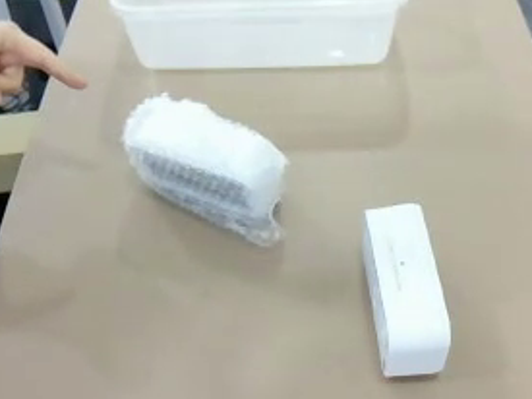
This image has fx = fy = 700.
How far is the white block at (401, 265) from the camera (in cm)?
57.6
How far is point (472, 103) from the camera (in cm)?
72.2
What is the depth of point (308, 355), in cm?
57.7
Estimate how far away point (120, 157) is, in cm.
72.8
